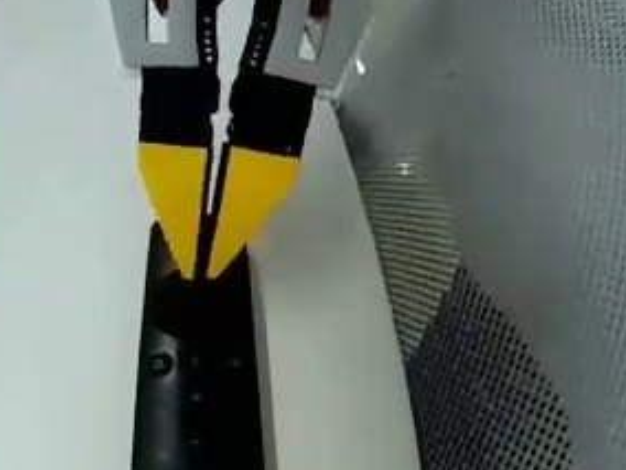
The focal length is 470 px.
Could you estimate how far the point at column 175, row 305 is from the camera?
roughly 16.0 centimeters
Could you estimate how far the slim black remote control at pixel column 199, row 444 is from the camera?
roughly 12.7 centimeters
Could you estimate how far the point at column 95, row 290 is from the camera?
roughly 16.2 centimeters
